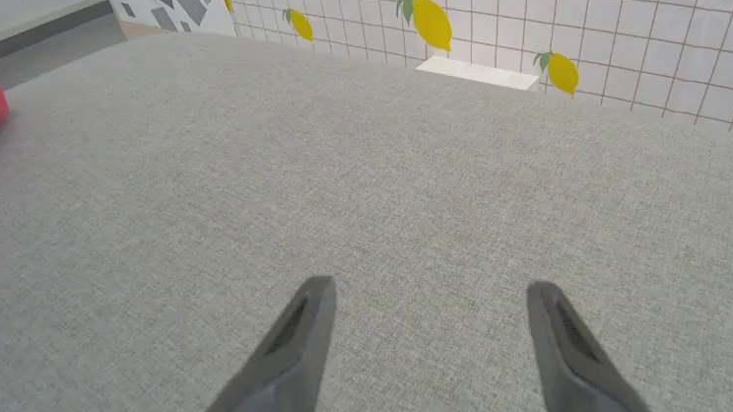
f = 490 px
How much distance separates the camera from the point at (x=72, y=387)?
It's 18.1 centimeters away.

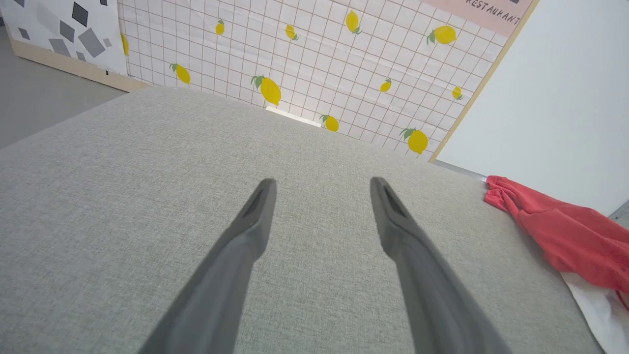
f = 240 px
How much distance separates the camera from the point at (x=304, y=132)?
It's 38.6 centimeters away.

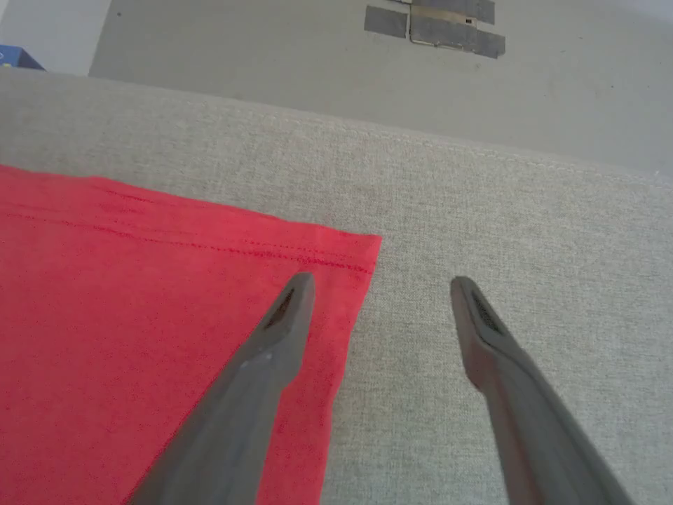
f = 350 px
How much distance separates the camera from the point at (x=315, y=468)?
It's 14.5 centimeters away.

